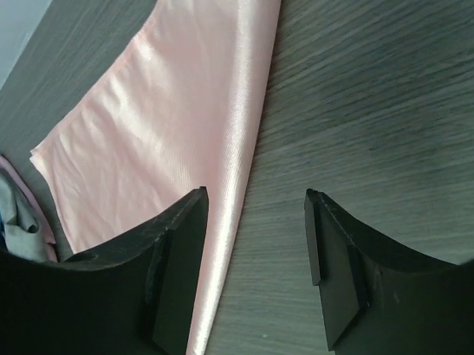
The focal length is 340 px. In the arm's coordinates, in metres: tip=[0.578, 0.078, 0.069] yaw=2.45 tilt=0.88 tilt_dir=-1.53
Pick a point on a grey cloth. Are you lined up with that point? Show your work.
Grey cloth: at (23, 239)
Where the gripper would land if lowered vertically: (310, 174)
Error right in the image ≈ -0.396 m
Error up in the image ≈ -0.162 m
Image right, in the arm's axes = (cos(yaw), sin(yaw)) = (cos(2.45), sin(2.45)) = (-0.770, 0.638)
Image up, in the arm's axes = (-sin(yaw), cos(yaw)) = (-0.638, -0.770)
Move = error right × image right + error up × image up = -0.396 × (-0.770, 0.638) + (-0.162) × (-0.638, -0.770) = (0.408, -0.128) m
New position = tip + move = (0.578, 0.078) + (0.408, -0.128) = (0.986, -0.050) m
Length of the move = √(0.408² + (-0.128)²) = 0.428 m
Lined up (within 0.02 m)? 0.428 ≥ 0.02, so no
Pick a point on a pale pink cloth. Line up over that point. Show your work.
Pale pink cloth: at (166, 125)
Where the gripper would land if lowered vertically: (310, 174)
Error right in the image ≈ -0.116 m
Error up in the image ≈ 0.014 m
Image right, in the arm's axes = (cos(yaw), sin(yaw)) = (cos(2.45), sin(2.45)) = (-0.770, 0.638)
Image up, in the arm's axes = (-sin(yaw), cos(yaw)) = (-0.638, -0.770)
Move = error right × image right + error up × image up = -0.116 × (-0.770, 0.638) + 0.014 × (-0.638, -0.770) = (0.080, -0.085) m
New position = tip + move = (0.578, 0.078) + (0.080, -0.085) = (0.658, -0.007) m
Length of the move = √(0.080² + (-0.085)²) = 0.117 m
Already lined up (within 0.02 m)? 0.117 ≥ 0.02, so no
